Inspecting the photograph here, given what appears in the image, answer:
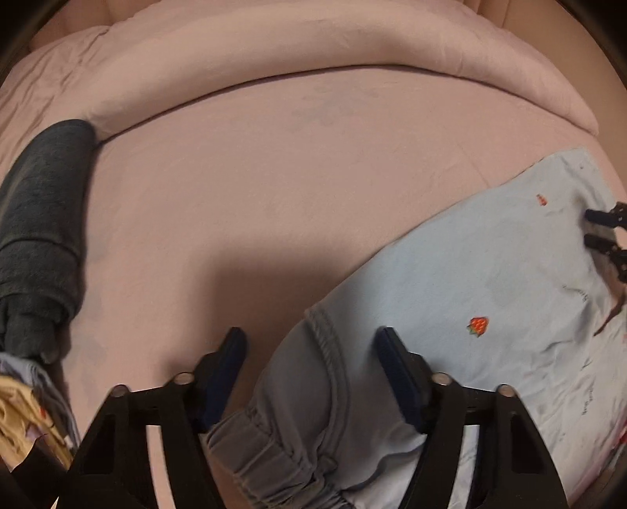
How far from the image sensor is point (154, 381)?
100 mm

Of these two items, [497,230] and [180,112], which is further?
[180,112]

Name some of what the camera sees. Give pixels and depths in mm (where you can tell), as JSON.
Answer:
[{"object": "pants", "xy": [490, 282], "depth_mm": 113}, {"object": "dark grey folded garment", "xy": [39, 219]}, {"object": "yellow printed cloth", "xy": [24, 423]}]

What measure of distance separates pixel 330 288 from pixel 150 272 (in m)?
0.107

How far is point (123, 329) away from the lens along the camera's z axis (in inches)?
4.29

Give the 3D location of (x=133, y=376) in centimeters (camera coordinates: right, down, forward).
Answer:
(-10.4, 6.4, 10.0)

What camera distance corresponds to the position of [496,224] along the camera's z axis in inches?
5.01

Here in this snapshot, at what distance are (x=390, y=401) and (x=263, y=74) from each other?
0.256 meters

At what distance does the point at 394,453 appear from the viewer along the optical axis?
3.42 inches

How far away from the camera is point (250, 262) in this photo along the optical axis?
0.123 metres

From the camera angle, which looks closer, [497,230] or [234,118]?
[497,230]

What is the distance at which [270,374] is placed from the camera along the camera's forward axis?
10.0cm

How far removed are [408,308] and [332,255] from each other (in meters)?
0.047

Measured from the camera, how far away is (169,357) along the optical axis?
10.6 cm

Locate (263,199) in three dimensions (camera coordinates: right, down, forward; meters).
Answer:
(-0.029, -0.040, 0.135)

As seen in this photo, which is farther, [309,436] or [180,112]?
[180,112]

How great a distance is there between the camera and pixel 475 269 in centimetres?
11.5

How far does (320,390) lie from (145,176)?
0.190 meters
